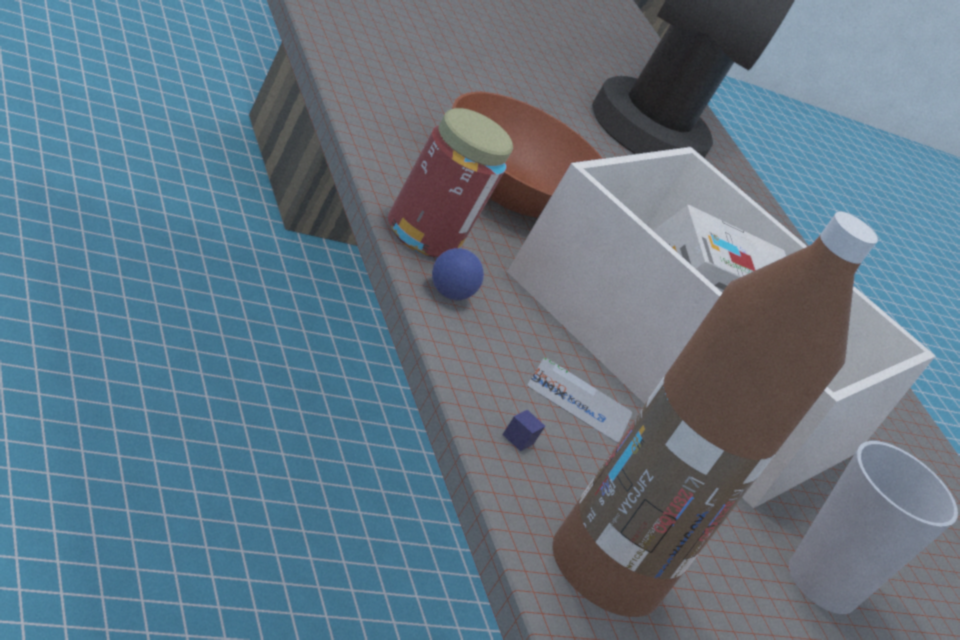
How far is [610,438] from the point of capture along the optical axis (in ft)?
3.977

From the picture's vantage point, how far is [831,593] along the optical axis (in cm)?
115.5

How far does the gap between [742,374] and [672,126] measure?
0.797m

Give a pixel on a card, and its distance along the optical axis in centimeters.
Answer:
(580, 399), 123.6 centimeters

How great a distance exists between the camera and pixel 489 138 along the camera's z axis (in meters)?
1.262

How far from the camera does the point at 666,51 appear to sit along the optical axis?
166.7cm

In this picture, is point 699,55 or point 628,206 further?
point 699,55

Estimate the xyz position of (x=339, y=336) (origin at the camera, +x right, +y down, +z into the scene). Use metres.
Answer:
(-0.221, 0.026, 2.403)

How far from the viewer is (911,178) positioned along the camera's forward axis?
432.9cm

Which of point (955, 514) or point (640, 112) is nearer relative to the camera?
point (955, 514)

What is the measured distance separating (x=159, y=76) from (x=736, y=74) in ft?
6.593

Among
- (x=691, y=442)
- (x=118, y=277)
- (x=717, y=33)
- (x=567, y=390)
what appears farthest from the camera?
(x=118, y=277)

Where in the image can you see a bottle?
(713, 423)

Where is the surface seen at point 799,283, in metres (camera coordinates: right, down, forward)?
(0.194, -0.022, 0.926)

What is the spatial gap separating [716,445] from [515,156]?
613mm

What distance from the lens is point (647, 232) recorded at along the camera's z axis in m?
1.251

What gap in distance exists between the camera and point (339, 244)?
261.8 centimetres

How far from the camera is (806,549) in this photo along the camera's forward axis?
1.167 m

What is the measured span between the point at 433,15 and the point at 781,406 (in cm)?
91.3
